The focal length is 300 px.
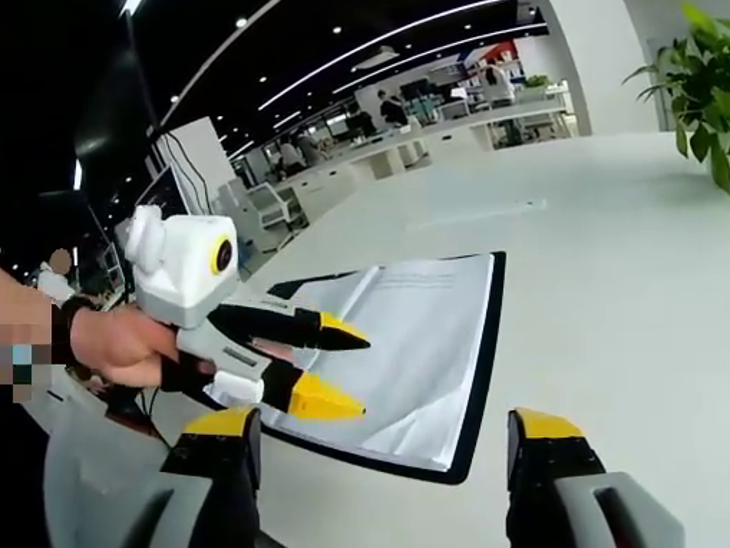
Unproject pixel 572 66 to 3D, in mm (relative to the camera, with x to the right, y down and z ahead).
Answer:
(1717, -1779, 1640)

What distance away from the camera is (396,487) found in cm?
18.4

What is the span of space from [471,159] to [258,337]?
3.188ft

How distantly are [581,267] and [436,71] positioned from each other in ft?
17.272

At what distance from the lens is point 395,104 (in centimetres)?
492.4

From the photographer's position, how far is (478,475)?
167 millimetres

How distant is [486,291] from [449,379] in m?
0.136

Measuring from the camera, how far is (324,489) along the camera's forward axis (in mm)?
202

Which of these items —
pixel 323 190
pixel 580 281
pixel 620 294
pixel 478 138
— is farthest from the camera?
pixel 323 190

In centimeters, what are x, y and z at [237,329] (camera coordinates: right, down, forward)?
(-10.0, 4.2, 21.8)

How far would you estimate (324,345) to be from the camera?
9.80 inches

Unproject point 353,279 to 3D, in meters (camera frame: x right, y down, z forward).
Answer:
(-0.019, 0.008, 0.498)

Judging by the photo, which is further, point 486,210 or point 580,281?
point 486,210

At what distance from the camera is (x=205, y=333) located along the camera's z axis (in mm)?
183

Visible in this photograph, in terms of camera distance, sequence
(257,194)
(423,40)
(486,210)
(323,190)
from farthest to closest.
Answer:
(423,40) > (257,194) > (323,190) > (486,210)

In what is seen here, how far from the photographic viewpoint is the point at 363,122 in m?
5.163

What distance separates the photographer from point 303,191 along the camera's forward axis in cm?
310.3

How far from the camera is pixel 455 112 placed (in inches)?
148.64

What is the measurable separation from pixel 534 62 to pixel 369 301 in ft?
23.528

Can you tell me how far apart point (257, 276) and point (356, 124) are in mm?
5220

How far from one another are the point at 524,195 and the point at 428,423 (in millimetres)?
501

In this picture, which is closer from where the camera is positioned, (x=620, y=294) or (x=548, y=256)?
(x=620, y=294)

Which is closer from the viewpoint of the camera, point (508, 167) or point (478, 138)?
point (508, 167)
